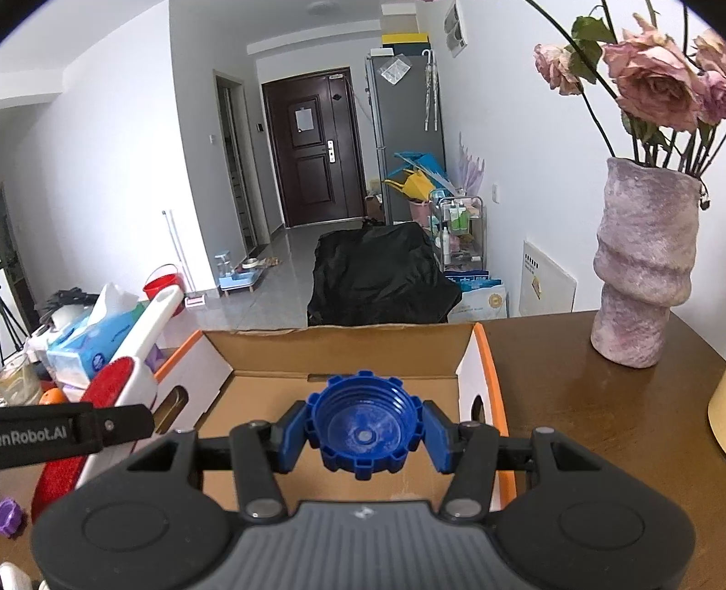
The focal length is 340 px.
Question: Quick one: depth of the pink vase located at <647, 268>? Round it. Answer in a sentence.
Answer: Seen from the camera, the pink vase located at <647, 268> lies at a depth of 27 cm.

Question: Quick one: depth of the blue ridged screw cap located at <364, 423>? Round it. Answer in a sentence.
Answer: Seen from the camera, the blue ridged screw cap located at <364, 423> lies at a depth of 14 cm.

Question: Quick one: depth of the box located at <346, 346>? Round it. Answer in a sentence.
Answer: Seen from the camera, the box located at <346, 346> lies at a depth of 37 cm.

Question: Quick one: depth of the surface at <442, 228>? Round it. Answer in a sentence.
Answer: Seen from the camera, the surface at <442, 228> lies at a depth of 184 cm.

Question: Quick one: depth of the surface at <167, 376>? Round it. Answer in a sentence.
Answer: Seen from the camera, the surface at <167, 376> lies at a depth of 32 cm.

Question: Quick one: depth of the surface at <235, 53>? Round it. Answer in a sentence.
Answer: Seen from the camera, the surface at <235, 53> lies at a depth of 314 cm.

